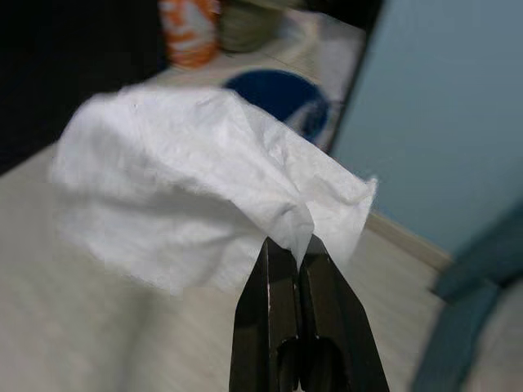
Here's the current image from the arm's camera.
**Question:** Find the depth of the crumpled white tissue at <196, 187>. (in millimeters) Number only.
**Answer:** 109

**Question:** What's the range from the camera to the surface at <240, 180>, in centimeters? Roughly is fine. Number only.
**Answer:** 10

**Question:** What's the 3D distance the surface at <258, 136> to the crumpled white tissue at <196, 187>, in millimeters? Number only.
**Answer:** 32

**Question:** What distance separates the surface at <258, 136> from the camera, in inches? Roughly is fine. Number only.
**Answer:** 5

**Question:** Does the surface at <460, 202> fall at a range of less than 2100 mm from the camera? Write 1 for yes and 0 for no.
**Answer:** 1

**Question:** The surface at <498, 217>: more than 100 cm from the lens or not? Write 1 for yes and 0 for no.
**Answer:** 0

